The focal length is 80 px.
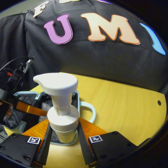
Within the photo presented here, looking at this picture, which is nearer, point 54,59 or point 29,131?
point 29,131

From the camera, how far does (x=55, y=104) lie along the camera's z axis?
0.07m

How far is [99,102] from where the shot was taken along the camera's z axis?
40.8 cm

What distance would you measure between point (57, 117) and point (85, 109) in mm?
305

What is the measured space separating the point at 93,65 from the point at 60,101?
1.805ft

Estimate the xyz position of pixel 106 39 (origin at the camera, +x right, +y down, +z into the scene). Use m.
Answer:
(0.179, -0.334, 0.407)

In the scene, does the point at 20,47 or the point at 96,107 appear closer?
the point at 96,107

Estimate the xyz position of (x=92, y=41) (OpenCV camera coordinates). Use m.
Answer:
(0.084, -0.341, 0.451)

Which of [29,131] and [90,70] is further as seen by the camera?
[90,70]

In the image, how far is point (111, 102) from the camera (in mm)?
404

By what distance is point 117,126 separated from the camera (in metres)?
0.26

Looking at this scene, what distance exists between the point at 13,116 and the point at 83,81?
567 mm

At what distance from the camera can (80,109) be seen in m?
0.37

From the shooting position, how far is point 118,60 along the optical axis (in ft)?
1.51

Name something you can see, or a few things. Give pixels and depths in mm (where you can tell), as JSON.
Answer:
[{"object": "pinched pump bottle", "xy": [62, 109], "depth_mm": 77}, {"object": "open suitcase", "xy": [76, 98]}]

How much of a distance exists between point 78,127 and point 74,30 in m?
0.64

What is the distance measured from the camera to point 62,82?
0.207 ft

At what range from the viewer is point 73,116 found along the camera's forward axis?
9.0 centimetres
